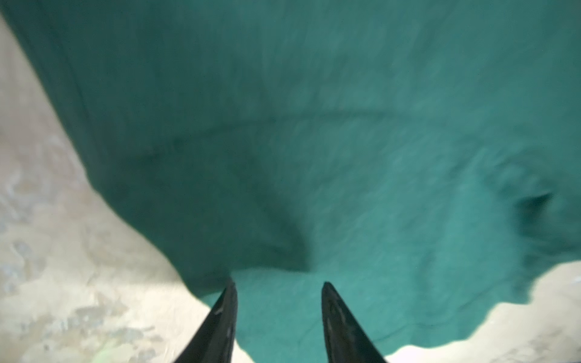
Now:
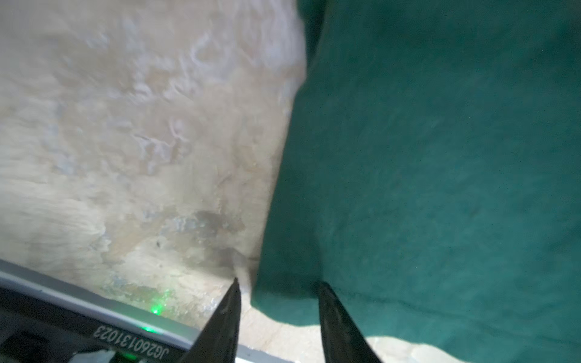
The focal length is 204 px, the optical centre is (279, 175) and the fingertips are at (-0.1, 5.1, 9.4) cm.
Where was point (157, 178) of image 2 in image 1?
[19, 296]
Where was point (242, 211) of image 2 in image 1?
[120, 297]
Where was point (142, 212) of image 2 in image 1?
[16, 327]
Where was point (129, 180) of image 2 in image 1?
out of view
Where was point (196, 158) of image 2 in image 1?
[54, 270]
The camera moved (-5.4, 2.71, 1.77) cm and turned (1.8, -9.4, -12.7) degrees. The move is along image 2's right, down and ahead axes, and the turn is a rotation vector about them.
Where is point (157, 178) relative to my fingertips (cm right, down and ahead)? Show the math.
In image 1: (19, 296)
Lens distortion: small
Corrected for the turn = (19, 296) rotated by (-1.8, 9.4, 12.7) degrees = (73, 235)
Shift in x = 73 − 157 = -84 px
Pixels from centre = 73 − 279 = -206 px
Depth = (focal length × move right − pixels from centre × move ahead) / shift = (204 × (-5.4) − (-206) × 1.77) / (-84) = (-1101.6 − (-364.62)) / (-84) = -736.98 / (-84) = 8.8 cm
Right of the camera = (x − centre x) × depth / focal length = (157 − 279) × 8.8 / 204 = -5.3 cm
Down from the camera = (y − centre y) × depth / focal length = (178 − 175) × 8.8 / 204 = 0.1 cm
Offset = (right, down, depth) − fingertips = (-5.3, 0.1, 8.8) − (-0.1, 5.1, 9.4) = (-5.2, -5.0, -0.6) cm
Would closing now pinch that exact spot? no
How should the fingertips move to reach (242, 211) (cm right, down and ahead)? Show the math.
In image 1: (120, 297)
Lens distortion: small
Corrected for the turn = (120, 297) rotated by (-1.8, 9.4, 12.7) degrees = (146, 260)
Shift in x = 146 − 242 = -96 px
Pixels from centre = 146 − 279 = -133 px
Depth = (focal length × move right − pixels from centre × move ahead) / shift = (204 × (-5.4) − (-133) × 1.77) / (-96) = (-1101.6 − (-235.41)) / (-96) = -866.19 / (-96) = 9.0 cm
Right of the camera = (x − centre x) × depth / focal length = (242 − 279) × 9.0 / 204 = -1.6 cm
Down from the camera = (y − centre y) × depth / focal length = (211 − 175) × 9.0 / 204 = 1.6 cm
Offset = (right, down, depth) − fingertips = (-1.6, 1.6, 9.0) − (-0.1, 5.1, 9.4) = (-1.5, -3.5, -0.4) cm
Would closing now pinch that exact spot? no
